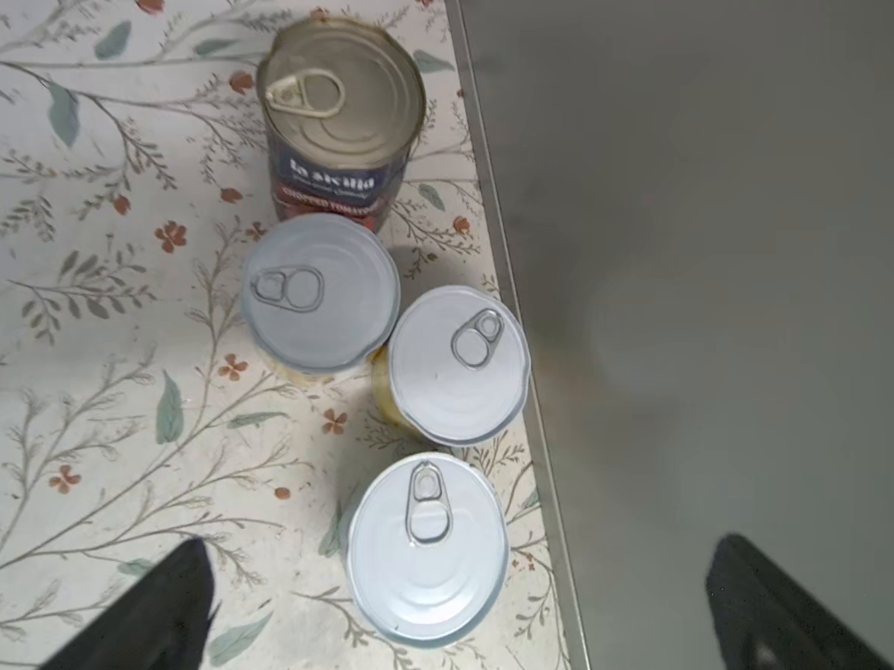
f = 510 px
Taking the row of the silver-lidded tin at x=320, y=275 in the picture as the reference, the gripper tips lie below it.
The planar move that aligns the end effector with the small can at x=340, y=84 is 5.1 cm to the left and 5.6 cm up.
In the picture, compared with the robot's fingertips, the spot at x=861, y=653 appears lower.
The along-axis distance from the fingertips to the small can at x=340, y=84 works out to 18.0 cm.
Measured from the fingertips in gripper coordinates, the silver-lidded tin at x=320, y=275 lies 6.5 cm to the left, 2.4 cm down and 16.2 cm forward.
